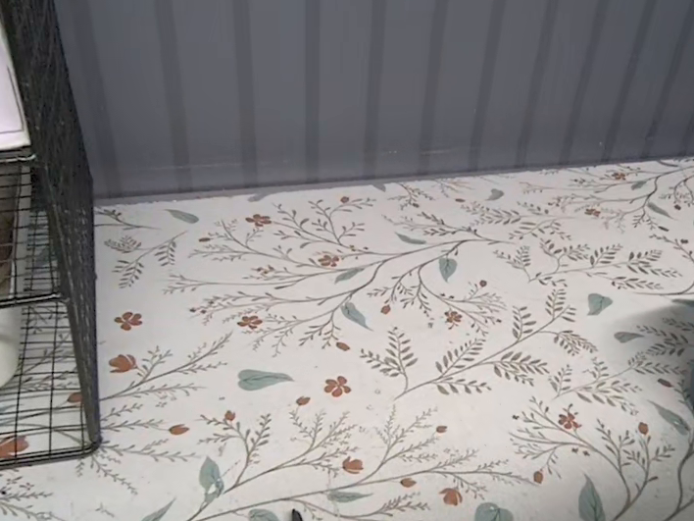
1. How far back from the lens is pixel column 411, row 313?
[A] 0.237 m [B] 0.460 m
[B] 0.460 m
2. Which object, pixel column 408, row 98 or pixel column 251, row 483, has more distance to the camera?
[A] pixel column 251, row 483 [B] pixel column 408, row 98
[B] pixel column 408, row 98
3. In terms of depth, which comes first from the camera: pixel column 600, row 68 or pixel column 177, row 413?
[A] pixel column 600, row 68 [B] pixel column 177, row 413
[B] pixel column 177, row 413
